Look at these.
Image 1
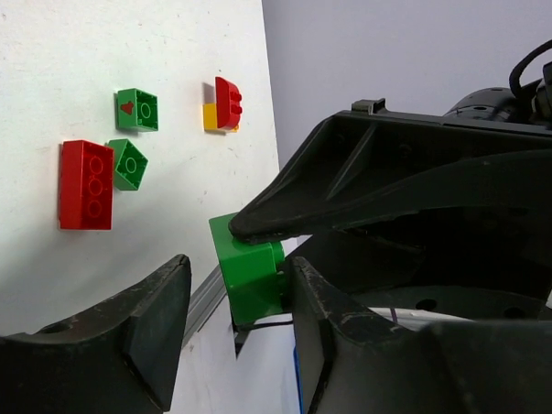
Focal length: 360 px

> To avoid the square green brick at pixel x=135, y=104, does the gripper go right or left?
right
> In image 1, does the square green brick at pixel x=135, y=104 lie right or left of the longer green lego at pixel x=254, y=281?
left
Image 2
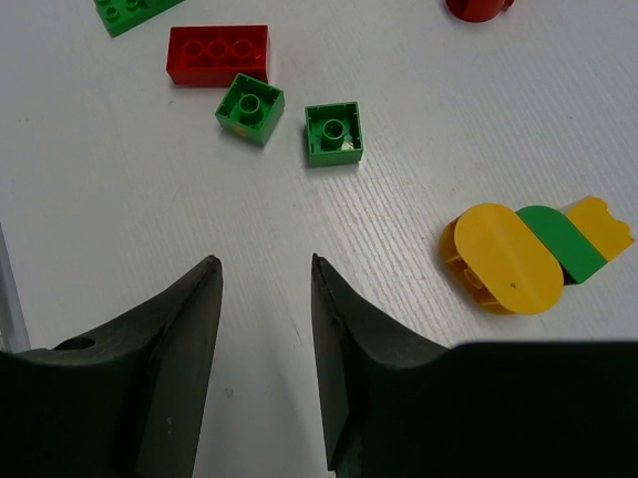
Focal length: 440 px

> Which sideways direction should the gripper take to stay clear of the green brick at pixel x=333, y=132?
left
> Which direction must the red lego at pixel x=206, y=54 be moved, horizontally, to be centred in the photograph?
right
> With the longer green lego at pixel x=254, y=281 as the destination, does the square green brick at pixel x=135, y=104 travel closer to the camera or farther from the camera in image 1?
closer
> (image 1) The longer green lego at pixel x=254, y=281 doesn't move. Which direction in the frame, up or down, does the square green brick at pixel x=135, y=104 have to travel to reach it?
down
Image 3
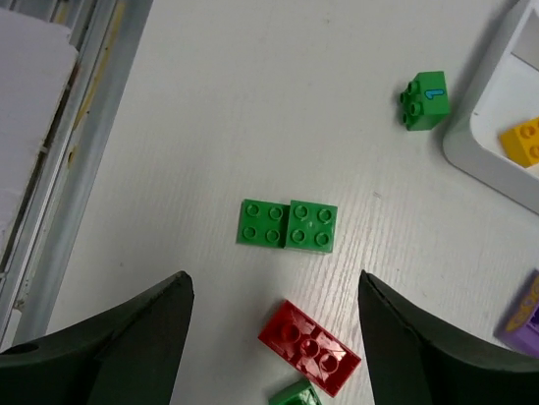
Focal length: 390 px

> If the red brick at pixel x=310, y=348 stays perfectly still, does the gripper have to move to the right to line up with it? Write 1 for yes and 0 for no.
1
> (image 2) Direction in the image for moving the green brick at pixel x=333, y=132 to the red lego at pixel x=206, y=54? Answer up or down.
up
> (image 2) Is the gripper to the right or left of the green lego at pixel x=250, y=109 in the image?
right
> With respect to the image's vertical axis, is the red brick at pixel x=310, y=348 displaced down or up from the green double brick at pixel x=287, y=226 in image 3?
down
